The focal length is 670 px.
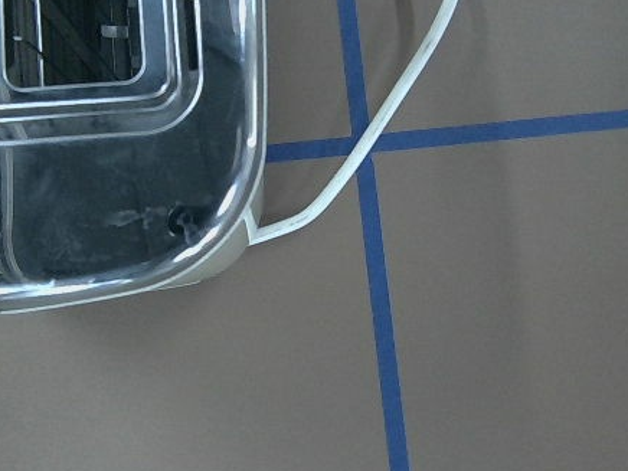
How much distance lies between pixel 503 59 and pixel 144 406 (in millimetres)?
267

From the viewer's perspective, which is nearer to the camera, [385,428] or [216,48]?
[216,48]

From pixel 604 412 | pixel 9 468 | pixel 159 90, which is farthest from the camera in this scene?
pixel 604 412

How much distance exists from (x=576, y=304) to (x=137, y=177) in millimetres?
270

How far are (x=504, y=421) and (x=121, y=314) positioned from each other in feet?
0.678

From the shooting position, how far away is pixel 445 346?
0.358 meters

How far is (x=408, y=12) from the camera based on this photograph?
1.204 feet

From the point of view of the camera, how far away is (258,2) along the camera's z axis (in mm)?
183

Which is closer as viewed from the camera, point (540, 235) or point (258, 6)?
point (258, 6)

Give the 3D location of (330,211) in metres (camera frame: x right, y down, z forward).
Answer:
(0.009, -0.013, 0.358)

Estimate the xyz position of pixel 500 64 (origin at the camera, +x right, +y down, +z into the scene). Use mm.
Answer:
(101, -94, 368)

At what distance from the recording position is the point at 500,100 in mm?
367

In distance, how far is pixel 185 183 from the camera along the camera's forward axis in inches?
6.89

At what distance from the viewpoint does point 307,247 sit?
1.169ft

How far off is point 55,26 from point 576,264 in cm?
28.2

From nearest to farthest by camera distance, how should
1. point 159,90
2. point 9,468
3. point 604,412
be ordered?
point 159,90
point 9,468
point 604,412

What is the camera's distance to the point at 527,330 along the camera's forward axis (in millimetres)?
361

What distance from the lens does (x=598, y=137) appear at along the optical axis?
370mm

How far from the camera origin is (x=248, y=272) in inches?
13.92

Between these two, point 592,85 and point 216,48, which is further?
point 592,85

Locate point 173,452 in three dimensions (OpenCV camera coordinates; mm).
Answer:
(-73, 112, 346)

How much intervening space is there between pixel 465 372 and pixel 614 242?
0.345ft

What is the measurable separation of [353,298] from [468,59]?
0.144 metres
